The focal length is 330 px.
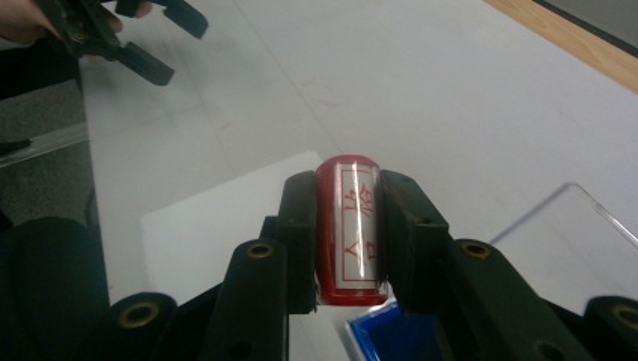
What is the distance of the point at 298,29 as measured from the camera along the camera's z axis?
0.396 m

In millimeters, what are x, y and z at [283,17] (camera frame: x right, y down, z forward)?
(-43, -208, 412)

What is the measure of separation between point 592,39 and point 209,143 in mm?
476

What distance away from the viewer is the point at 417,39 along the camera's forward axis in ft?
1.254

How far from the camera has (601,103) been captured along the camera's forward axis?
32.0 cm

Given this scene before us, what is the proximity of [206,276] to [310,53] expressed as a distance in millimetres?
265

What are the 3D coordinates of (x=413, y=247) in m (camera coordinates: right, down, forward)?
(0.022, 0.015, 0.075)

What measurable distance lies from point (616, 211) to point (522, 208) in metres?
0.071

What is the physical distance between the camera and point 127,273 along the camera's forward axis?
0.741 feet

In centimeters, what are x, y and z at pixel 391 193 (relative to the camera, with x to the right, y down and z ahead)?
(2.0, 0.3, 8.9)

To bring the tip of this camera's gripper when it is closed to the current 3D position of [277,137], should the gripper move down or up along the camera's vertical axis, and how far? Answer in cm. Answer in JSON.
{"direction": "up", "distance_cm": 4.8}

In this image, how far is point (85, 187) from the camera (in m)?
1.057

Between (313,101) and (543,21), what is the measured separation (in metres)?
0.354

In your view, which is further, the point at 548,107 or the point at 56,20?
the point at 548,107

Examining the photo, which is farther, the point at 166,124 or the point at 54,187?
the point at 54,187

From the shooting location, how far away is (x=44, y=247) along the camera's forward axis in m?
0.307

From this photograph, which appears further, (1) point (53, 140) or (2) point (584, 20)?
(1) point (53, 140)

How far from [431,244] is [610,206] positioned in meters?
0.270

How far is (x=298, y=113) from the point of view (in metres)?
0.315

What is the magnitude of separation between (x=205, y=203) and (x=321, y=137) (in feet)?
0.377

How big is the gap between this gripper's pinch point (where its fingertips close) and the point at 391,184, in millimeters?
24

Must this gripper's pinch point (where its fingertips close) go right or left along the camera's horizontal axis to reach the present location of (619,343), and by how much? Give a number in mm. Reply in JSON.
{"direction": "right", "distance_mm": 40}

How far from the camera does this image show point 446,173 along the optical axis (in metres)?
0.272

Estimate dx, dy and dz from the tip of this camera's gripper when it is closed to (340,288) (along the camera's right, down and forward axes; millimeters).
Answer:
(-3, 19, -29)

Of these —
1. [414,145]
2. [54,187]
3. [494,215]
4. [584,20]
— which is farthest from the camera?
[54,187]

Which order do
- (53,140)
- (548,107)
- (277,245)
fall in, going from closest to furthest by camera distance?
(277,245)
(548,107)
(53,140)

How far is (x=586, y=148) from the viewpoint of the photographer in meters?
0.288
